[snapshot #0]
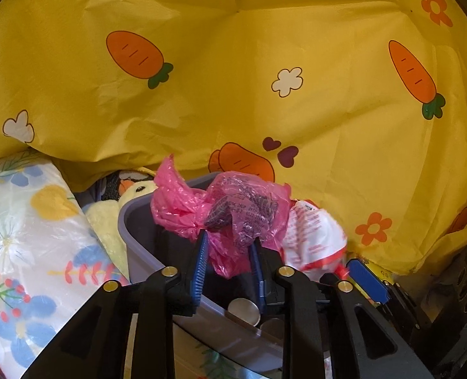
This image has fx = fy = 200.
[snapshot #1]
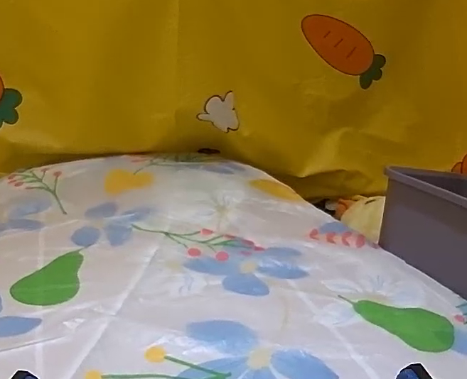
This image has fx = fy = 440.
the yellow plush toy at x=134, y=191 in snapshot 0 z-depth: 12.4 inches
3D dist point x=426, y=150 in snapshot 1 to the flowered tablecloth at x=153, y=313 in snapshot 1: 23.7 inches
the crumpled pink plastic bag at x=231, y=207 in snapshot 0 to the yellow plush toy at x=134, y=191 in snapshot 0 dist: 10.2 inches
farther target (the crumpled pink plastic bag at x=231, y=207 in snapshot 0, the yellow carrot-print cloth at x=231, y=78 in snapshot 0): the yellow carrot-print cloth
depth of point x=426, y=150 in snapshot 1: 28.2 inches
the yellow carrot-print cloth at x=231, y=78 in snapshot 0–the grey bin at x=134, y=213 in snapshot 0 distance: 13.5 inches
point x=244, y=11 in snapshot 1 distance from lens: 23.0 inches
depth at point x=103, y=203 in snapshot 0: 12.3 inches
